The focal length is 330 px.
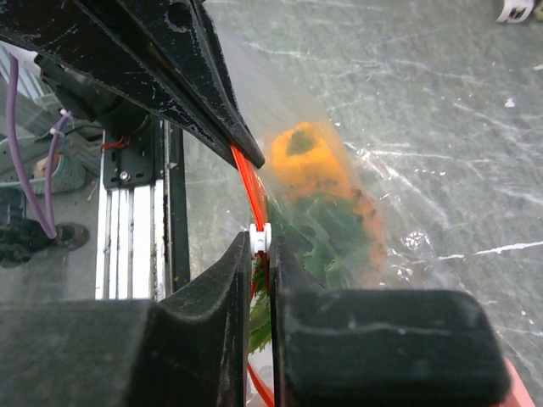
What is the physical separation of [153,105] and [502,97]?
1.531ft

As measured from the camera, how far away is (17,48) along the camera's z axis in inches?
12.07

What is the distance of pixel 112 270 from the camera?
1.349 feet

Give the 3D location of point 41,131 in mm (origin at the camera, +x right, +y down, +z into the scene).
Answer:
(-705, -209, 982)

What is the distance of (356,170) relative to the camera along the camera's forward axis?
42.0 cm

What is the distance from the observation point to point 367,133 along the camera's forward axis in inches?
17.05

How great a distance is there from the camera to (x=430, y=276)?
1.220 feet

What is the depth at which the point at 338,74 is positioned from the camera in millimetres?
465

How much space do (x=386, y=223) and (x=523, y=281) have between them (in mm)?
157

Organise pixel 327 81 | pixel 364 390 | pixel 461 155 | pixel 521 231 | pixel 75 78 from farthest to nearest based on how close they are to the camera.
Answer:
pixel 327 81 > pixel 461 155 > pixel 521 231 > pixel 75 78 > pixel 364 390

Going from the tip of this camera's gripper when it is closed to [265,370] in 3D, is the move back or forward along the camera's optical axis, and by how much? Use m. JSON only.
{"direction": "forward", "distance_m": 0.205}

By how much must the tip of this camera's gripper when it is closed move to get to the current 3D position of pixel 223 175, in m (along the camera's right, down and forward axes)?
(-0.068, -0.051, 0.286)

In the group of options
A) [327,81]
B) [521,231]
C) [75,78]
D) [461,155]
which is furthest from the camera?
[327,81]

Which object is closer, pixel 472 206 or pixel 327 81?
pixel 472 206

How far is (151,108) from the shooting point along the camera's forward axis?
124 millimetres

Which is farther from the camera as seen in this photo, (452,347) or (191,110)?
(191,110)

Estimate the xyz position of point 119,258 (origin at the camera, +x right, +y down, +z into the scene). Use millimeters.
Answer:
(-199, 71, 415)

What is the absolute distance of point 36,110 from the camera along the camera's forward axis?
3.015 feet

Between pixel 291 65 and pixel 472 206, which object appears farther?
pixel 291 65

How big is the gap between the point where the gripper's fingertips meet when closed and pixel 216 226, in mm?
276

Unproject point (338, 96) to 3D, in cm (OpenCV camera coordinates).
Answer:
(8.3, -14.3, 45.4)

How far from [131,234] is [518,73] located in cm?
54.8

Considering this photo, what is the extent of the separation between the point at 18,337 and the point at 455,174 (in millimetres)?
447

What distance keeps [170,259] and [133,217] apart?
3.01 inches

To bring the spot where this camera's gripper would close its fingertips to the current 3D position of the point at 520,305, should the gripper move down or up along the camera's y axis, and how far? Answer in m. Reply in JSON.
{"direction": "down", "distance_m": 0.095}

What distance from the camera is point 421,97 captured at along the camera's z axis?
0.441 metres

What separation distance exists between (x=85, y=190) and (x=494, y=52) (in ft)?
4.587
